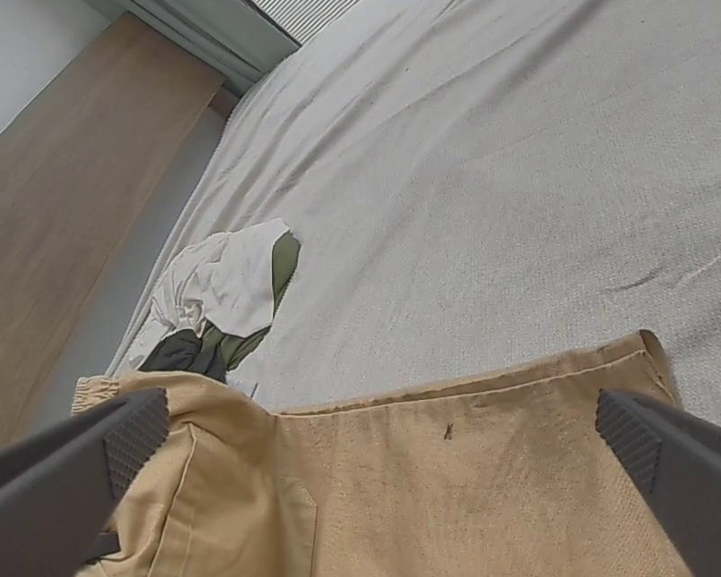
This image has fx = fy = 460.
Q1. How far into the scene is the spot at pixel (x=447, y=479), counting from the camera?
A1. 276 millimetres.

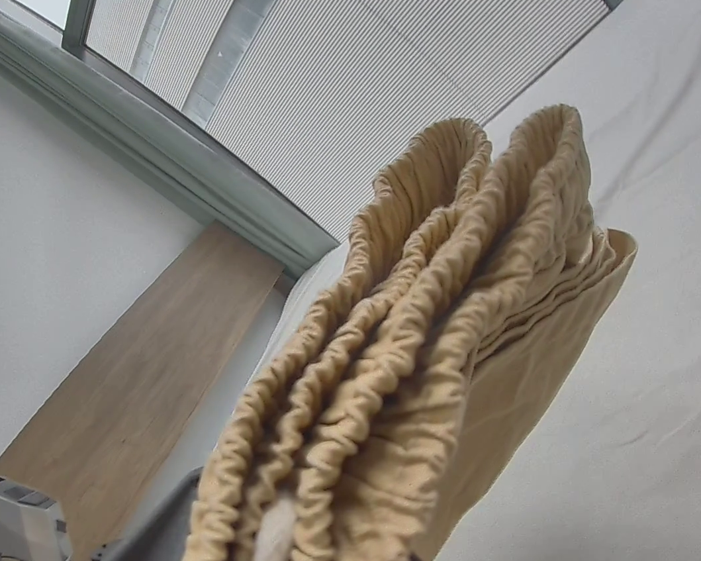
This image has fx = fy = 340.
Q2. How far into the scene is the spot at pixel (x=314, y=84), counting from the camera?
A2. 1153 millimetres.

